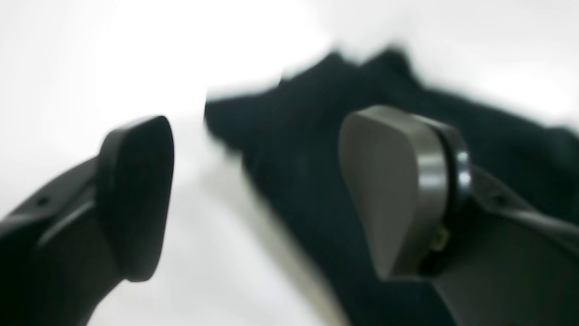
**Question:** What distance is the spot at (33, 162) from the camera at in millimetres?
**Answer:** Approximately 291 mm

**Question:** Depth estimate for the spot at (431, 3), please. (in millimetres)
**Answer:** Approximately 276 mm

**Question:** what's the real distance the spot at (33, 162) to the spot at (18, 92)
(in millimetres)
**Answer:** Approximately 67 mm

